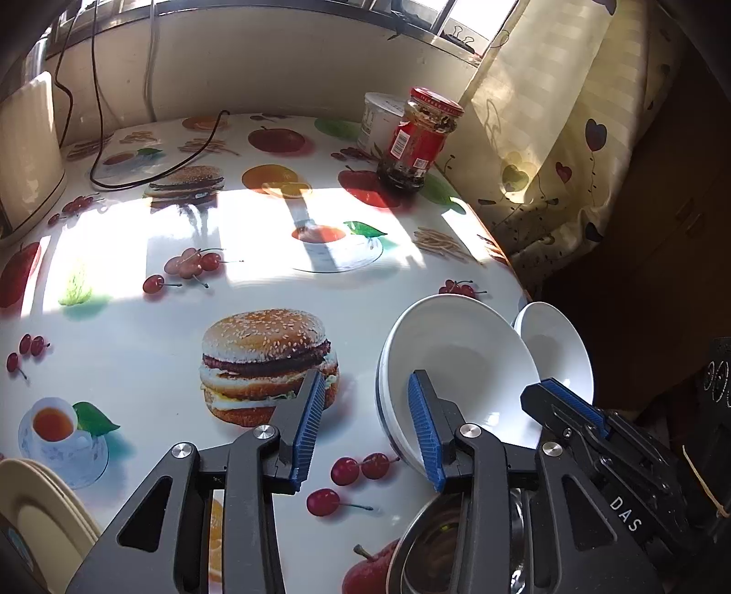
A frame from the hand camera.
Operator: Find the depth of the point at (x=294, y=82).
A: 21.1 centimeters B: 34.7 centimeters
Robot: B
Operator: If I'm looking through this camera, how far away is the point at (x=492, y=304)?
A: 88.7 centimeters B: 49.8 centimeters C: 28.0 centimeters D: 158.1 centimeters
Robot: C
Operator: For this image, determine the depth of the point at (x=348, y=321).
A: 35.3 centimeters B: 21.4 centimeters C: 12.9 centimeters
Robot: B
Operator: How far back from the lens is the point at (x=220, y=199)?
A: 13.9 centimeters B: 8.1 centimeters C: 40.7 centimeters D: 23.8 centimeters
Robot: D
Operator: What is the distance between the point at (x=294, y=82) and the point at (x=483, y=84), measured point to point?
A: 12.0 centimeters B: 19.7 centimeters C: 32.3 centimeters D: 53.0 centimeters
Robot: C
